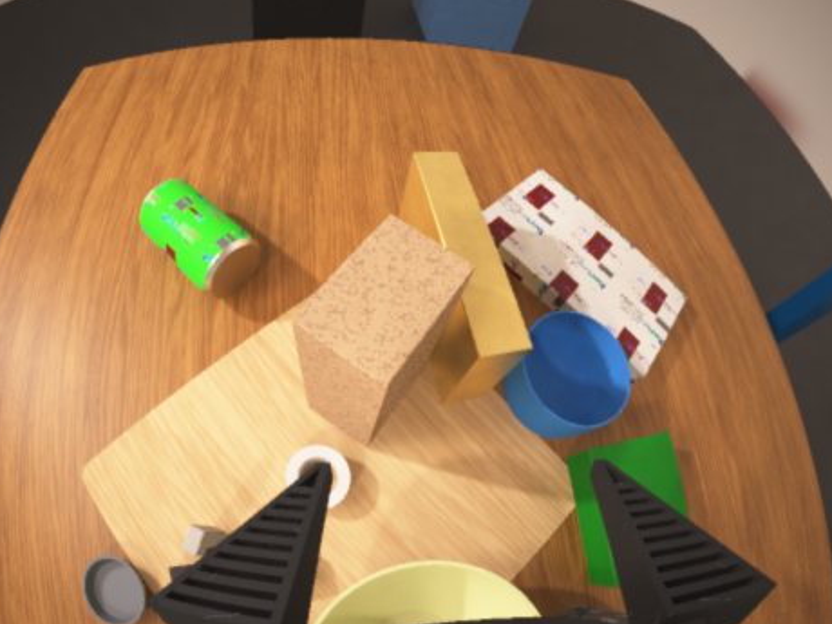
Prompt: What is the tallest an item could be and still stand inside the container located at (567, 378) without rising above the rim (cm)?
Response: 5.0

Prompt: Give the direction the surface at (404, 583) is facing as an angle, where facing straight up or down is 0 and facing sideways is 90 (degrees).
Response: 58

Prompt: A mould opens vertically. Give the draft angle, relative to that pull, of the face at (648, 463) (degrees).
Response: 90

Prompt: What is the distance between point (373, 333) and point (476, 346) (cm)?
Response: 9.1

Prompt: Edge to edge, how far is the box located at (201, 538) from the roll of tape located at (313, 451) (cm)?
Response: 6.4

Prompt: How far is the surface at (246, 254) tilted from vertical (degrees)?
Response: 1

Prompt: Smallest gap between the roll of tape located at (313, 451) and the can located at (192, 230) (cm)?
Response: 15.6

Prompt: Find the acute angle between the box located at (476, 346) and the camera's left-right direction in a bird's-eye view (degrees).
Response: 77

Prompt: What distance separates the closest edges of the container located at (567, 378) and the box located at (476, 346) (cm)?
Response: 1.7

